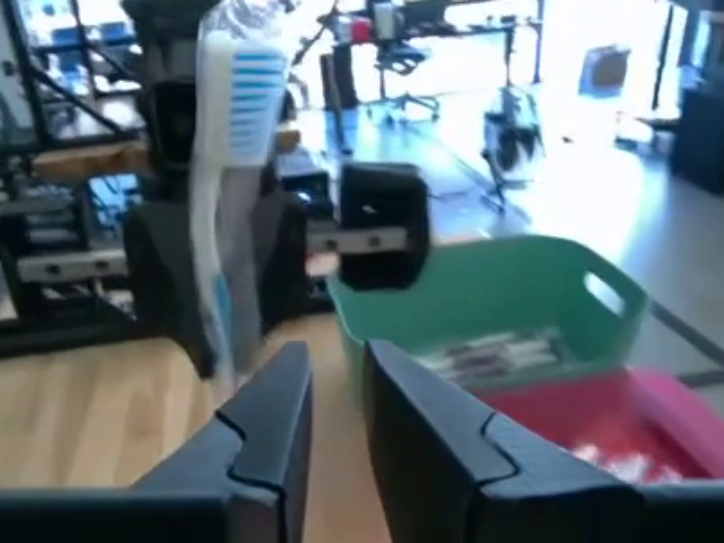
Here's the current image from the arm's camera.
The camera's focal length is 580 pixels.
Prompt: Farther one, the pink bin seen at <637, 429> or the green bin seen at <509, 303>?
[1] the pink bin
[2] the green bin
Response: [2]

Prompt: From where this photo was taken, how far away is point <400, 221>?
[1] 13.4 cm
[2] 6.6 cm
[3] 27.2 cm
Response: [3]

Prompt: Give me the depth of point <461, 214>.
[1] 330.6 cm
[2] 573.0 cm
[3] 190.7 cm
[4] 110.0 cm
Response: [1]

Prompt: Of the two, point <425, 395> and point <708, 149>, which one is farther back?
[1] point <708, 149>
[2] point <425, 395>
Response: [1]

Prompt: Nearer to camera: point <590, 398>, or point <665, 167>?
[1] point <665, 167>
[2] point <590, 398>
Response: [2]

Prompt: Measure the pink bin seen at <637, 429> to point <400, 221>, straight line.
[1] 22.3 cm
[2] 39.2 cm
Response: [2]

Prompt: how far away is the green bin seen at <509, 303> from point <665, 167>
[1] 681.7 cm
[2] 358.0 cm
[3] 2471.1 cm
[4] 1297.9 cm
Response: [2]

